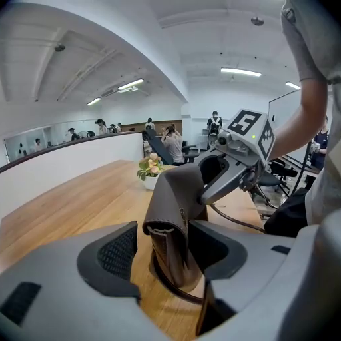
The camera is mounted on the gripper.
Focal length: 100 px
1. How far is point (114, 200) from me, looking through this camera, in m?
0.365
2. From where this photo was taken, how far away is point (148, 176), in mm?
410
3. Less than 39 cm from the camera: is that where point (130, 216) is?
Yes.
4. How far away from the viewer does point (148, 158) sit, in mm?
427
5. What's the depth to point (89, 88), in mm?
3108
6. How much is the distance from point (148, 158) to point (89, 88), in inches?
234.9
